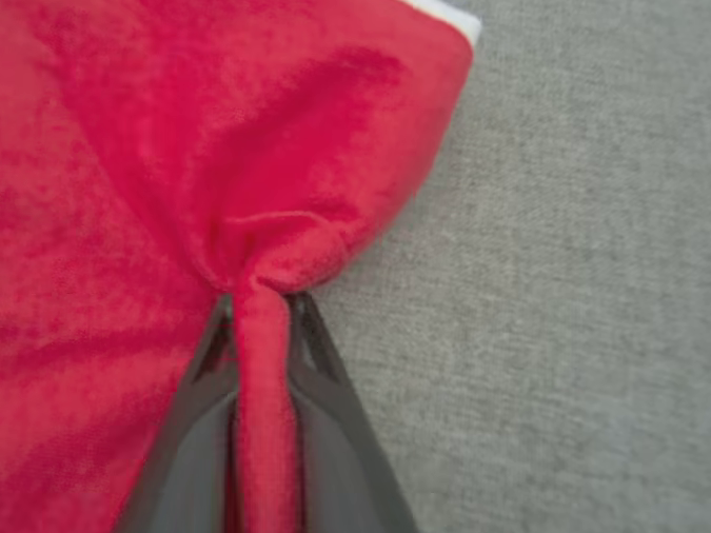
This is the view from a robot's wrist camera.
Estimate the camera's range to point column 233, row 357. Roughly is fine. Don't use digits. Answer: eight centimetres
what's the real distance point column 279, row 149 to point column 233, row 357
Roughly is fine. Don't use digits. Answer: four centimetres
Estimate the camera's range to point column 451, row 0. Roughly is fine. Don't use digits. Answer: sixteen centimetres
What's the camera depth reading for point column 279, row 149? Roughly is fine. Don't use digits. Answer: ten centimetres
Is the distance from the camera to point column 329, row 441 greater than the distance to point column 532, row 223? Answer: no
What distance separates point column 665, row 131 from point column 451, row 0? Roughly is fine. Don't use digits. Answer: seven centimetres
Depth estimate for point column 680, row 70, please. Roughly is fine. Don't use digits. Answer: fifteen centimetres
